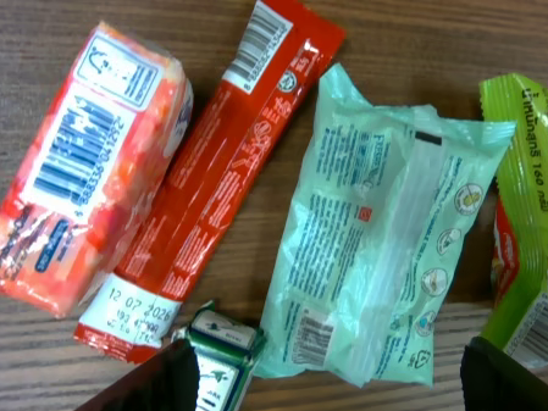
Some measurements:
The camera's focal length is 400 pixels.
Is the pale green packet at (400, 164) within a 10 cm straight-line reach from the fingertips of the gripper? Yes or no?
yes
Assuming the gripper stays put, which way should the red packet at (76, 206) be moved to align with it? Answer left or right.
right
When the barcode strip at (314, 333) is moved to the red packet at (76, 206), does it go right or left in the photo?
left
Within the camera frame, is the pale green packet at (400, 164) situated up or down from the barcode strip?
up
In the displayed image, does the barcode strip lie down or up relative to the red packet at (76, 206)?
down
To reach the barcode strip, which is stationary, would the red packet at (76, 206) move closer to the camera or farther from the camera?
farther
